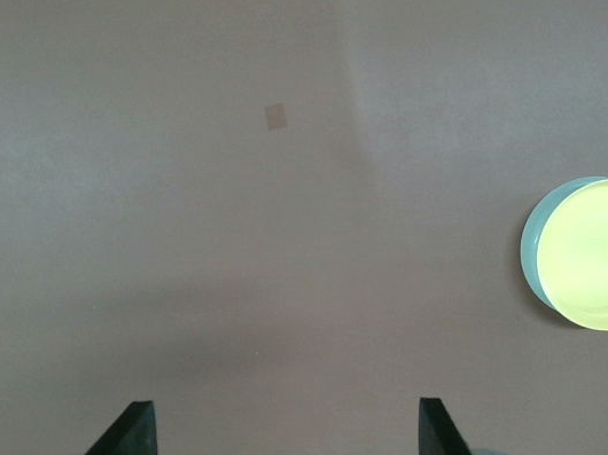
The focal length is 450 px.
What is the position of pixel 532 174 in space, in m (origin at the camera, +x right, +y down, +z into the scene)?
(0.284, -0.065, 0.543)

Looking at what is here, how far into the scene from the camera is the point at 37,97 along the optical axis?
0.56 metres

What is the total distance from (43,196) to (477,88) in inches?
22.04

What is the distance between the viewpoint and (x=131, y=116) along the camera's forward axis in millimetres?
559

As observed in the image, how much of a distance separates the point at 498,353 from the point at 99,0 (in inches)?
26.21

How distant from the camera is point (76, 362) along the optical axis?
589 millimetres

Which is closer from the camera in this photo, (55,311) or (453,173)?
(453,173)

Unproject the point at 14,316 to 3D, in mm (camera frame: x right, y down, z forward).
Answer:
(-381, 118, 588)

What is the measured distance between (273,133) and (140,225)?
205 mm

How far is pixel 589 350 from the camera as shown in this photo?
21.98 inches

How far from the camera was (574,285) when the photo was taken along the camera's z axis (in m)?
0.54

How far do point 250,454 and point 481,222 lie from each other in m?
0.43

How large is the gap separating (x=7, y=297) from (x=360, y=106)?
0.52 m

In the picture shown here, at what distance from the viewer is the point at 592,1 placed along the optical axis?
523mm

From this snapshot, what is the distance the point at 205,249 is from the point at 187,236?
28 mm

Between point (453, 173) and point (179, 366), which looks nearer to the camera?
point (453, 173)

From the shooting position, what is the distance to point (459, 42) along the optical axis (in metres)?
0.53

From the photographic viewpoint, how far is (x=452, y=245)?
55.5 centimetres

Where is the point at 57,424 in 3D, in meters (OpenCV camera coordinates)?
(-0.332, 0.267, 0.598)

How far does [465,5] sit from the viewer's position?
53.0cm
